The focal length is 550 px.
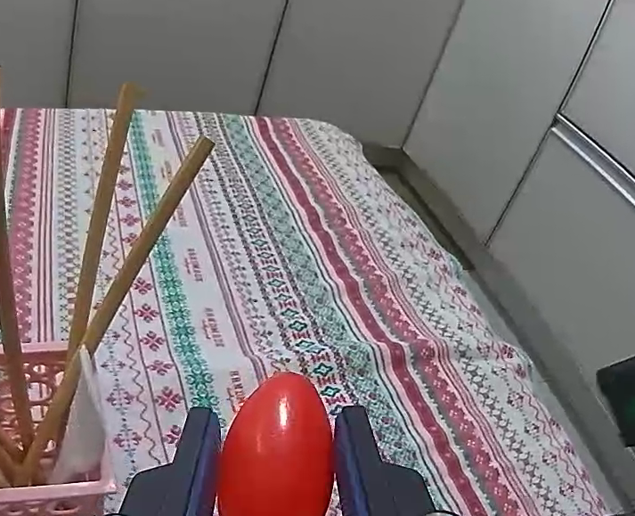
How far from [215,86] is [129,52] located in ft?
0.645

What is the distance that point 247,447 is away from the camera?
11.5 centimetres

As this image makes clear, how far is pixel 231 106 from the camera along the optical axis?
1119 millimetres

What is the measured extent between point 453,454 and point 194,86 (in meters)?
0.909

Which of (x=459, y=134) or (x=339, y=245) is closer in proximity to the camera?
(x=339, y=245)

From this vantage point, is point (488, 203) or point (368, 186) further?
point (488, 203)

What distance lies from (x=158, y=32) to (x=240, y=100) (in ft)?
0.783

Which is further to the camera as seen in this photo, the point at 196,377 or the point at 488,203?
the point at 488,203

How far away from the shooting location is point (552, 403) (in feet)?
3.125

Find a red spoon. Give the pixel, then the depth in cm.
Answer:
(271, 487), 10.8 cm

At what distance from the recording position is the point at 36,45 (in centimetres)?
86.7

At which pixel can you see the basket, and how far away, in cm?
(35,496), 17.0 cm

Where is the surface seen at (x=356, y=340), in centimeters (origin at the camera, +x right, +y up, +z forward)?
(3.2, -6.7, 44.2)

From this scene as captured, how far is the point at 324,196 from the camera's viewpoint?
598 millimetres

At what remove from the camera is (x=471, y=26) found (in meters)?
1.113

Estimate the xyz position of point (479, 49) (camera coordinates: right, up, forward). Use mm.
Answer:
(357, 456, 1102)

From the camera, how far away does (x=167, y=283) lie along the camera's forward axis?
1.409ft

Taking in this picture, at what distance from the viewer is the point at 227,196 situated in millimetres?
545

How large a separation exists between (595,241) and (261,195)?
619mm
